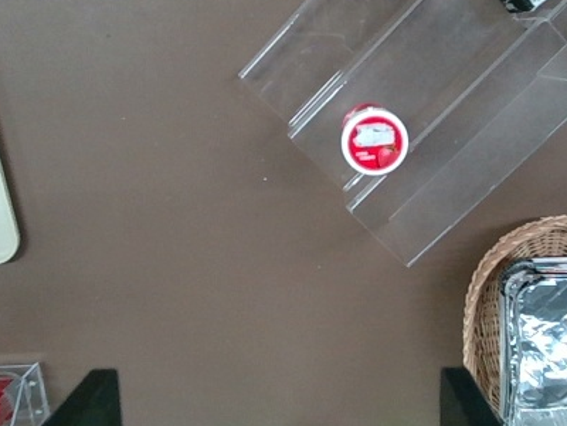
Question: Which is the more faraway one, the point at (545,193) or the point at (367,162)?
A: the point at (545,193)
B: the point at (367,162)
Answer: A

Question: Which is the more faraway one, the point at (24,359) or the point at (129,33)?
A: the point at (129,33)
B: the point at (24,359)
Answer: B

Question: 120 centimetres — is the point at (431,279) closer than that to the camera?
A: Yes
B: No
Answer: A

Question: What's the z-distance of the point at (408,51) from the camera?
A: 19 centimetres
B: 101 centimetres
C: 33 centimetres
D: 58 centimetres
Answer: D

